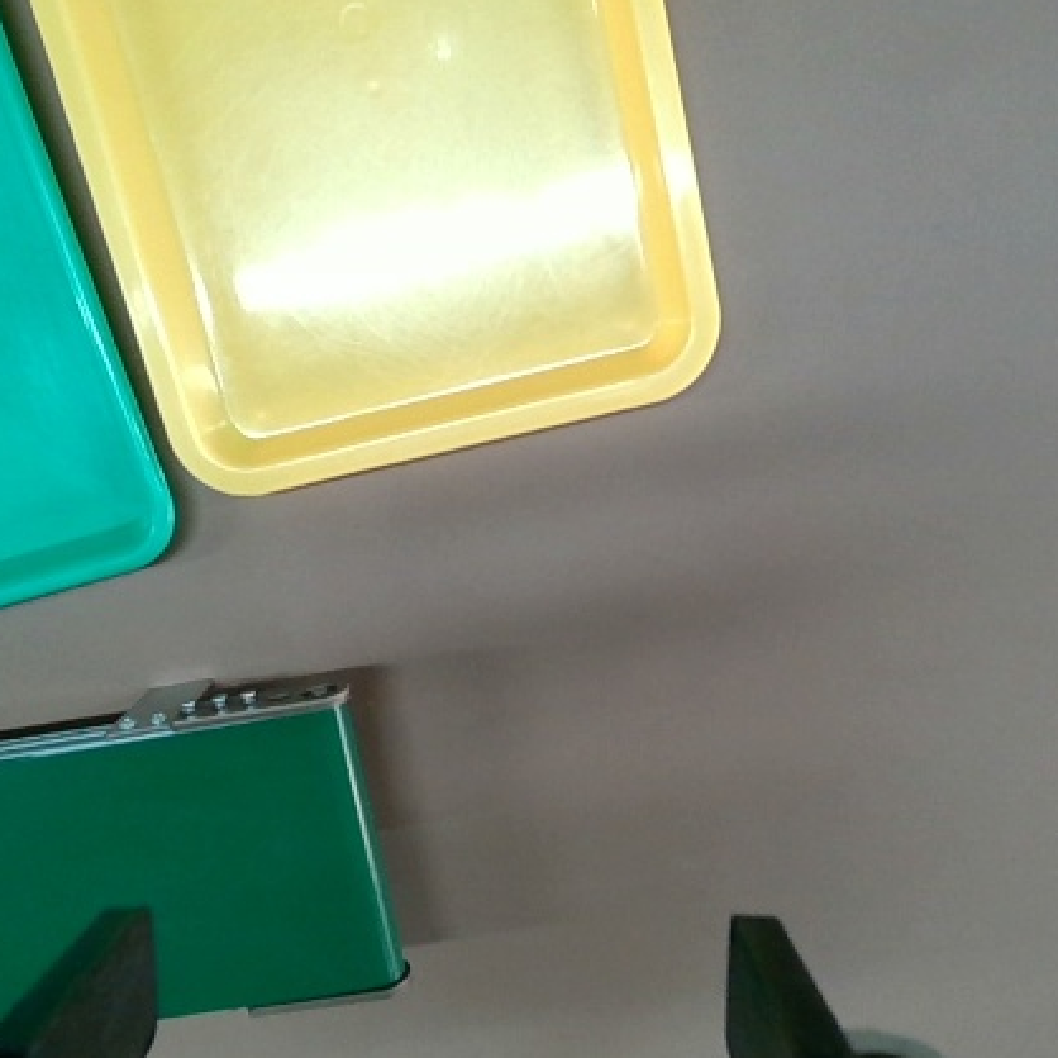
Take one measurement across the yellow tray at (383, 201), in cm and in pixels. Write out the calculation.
Physical size ≈ 26.7 cm
Opposite edges: (104, 239), (687, 130)
Size in the image = √((687 - 104)² + (239 - 130)²) = 593 px
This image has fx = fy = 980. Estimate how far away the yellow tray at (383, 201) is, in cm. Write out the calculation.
Depth = focal length × physical size / size in the image = 980 × 26.7 / 593 = 44.1 cm
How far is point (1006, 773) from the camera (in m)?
0.531
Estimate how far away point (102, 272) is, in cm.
46.8
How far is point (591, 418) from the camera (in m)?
0.485
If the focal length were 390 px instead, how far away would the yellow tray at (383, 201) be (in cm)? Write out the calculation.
Depth = focal length × physical size / size in the image = 390 × 26.7 / 593 = 17.6 cm
